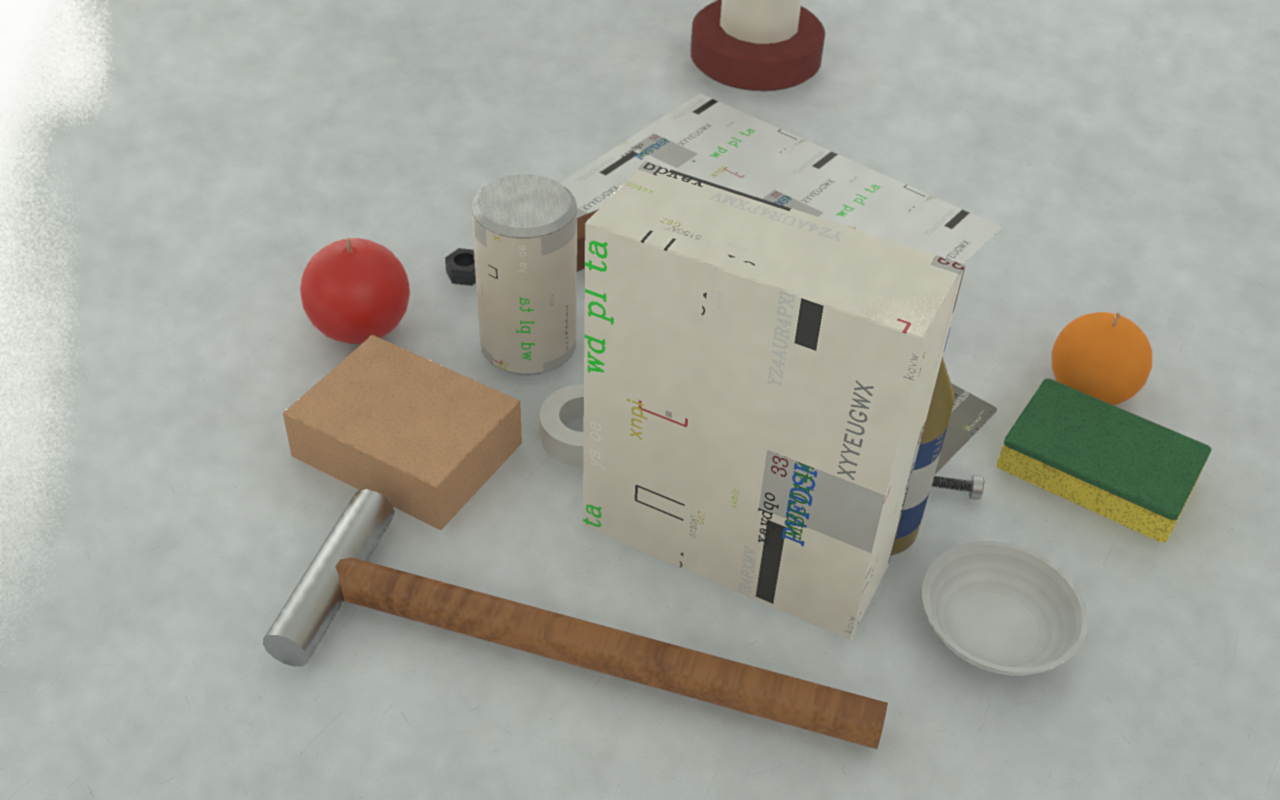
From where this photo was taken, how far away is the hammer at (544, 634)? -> The hammer at (544, 634) sits about 715 mm away.
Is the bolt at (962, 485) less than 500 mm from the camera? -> no
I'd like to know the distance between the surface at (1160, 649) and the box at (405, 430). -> Straight line: 455 mm.
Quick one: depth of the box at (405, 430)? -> Roughly 800 mm.
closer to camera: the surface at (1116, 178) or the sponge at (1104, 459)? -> The sponge at (1104, 459) is the nearer one.
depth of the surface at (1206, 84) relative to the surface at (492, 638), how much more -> The surface at (1206, 84) sits 488 mm further back.
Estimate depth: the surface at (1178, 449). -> Close to 829 mm.
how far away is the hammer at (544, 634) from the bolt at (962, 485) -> It's about 283 mm.
